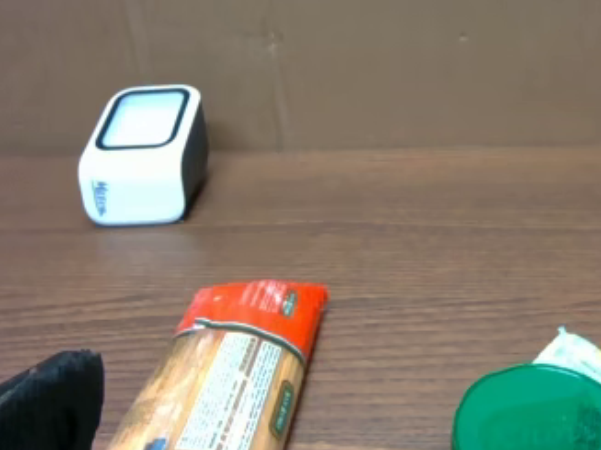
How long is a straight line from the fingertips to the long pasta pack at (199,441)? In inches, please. roughly 8.2 in
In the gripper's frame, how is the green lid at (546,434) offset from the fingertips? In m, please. Measured from the fingertips in the gripper's frame, the green lid at (546,434) lies 0.054 m to the right, 0.092 m down and 0.071 m forward.
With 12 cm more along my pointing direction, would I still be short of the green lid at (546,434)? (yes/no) no
